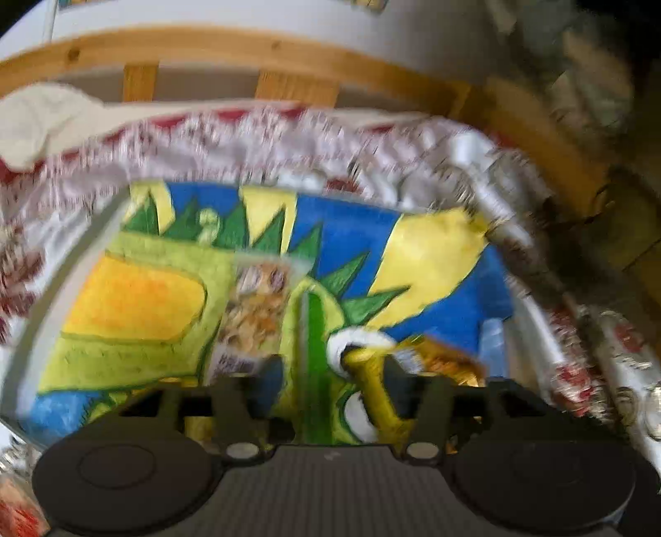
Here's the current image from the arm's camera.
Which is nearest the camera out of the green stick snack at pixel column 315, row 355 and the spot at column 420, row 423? The spot at column 420, row 423
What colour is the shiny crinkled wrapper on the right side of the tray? Yellow-gold
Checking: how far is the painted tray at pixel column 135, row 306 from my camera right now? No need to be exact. 8 inches
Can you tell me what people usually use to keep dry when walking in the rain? An umbrella or raincoat
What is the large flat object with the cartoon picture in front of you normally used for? Carrying or holding items
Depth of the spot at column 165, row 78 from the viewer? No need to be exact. 12 inches
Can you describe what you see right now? My dark gripper is in front of a tray with a colourful cartoon picture, which holds a few packaged items and rests on patterned white and red fabric near a wooden rail.
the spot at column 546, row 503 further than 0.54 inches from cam Yes
